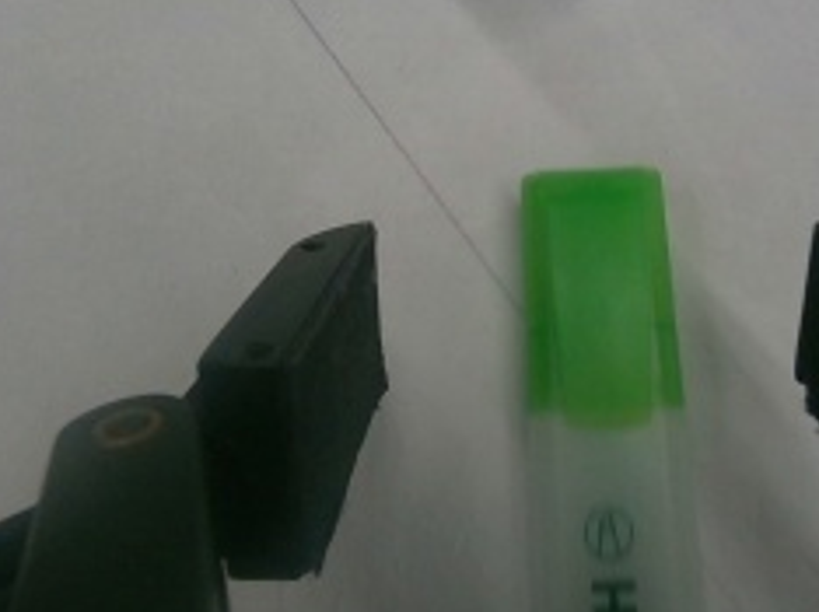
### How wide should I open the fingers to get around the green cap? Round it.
1 inch

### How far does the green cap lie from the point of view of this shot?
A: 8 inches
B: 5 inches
B

